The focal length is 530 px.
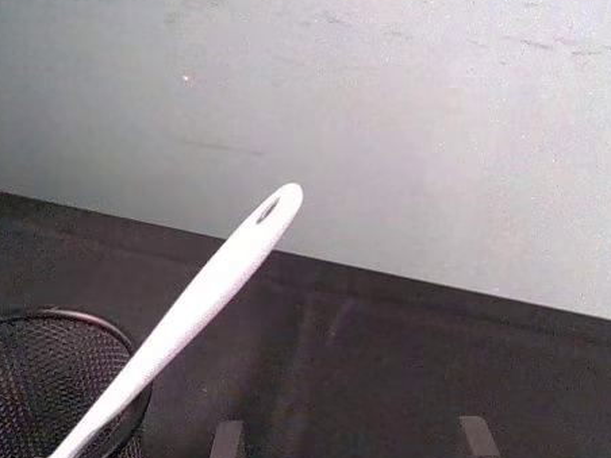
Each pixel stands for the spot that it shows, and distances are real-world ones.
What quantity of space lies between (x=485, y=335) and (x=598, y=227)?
1.301ft

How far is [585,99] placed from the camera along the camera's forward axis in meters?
0.595

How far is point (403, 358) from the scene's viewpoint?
0.340 m

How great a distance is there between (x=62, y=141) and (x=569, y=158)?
0.704 meters

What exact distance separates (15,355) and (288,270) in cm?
22.5

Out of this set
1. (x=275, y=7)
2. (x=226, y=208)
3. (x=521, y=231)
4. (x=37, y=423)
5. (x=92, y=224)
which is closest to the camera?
(x=37, y=423)

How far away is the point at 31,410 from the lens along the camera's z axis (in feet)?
0.726

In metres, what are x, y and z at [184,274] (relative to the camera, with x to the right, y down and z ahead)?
(-0.090, 0.034, 0.397)

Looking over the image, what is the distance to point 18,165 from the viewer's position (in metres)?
0.849

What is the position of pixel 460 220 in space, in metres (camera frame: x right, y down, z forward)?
(0.206, -0.011, 0.705)

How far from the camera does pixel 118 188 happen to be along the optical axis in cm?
82.2

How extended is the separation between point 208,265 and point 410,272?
2.090 ft

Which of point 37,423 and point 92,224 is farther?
point 92,224

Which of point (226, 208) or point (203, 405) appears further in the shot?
point (226, 208)

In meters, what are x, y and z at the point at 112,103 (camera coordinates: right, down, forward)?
(-0.270, -0.176, 0.751)

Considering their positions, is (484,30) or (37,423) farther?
(484,30)

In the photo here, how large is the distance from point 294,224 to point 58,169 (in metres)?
0.381

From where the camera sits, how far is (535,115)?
61.7 centimetres

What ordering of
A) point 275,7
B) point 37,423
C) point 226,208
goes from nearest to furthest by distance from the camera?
1. point 37,423
2. point 275,7
3. point 226,208

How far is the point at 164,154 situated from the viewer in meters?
0.771

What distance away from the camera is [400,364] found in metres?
0.336

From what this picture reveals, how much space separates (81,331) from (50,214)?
0.910ft

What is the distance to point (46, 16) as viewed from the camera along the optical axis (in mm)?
715
